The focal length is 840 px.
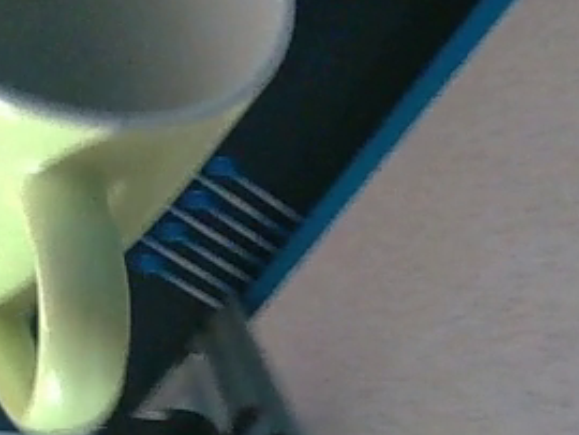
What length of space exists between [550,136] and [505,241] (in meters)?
0.08

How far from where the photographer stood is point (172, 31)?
0.555 feet

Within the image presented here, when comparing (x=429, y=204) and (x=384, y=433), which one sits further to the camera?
(x=429, y=204)

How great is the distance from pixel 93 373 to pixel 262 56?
0.201ft

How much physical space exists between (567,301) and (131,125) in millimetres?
386

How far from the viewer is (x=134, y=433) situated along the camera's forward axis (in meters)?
0.45

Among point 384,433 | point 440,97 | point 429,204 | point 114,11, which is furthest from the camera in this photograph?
point 440,97

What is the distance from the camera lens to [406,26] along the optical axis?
739mm

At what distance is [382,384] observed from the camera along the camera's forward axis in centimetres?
54.5

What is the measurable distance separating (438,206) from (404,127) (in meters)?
0.12

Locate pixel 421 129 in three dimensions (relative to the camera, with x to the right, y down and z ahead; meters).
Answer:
(0.103, -0.068, 0.688)

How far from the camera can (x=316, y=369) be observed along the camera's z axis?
0.61 meters

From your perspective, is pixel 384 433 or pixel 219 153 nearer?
pixel 384 433

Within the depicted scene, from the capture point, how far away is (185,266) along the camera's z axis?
761 mm

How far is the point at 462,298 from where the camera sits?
53.2 cm

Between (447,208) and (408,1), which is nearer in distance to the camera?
(447,208)

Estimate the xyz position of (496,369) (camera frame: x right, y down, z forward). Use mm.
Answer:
(116, 86, 476)

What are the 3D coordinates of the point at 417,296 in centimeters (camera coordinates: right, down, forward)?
(8.5, 5.4, 57.1)

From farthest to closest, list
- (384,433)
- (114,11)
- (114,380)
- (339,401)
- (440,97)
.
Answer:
(440,97)
(339,401)
(384,433)
(114,11)
(114,380)

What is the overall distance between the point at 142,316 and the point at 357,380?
270 millimetres

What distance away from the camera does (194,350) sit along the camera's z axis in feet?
2.56

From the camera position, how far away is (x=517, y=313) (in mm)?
489

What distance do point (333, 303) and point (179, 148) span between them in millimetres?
515
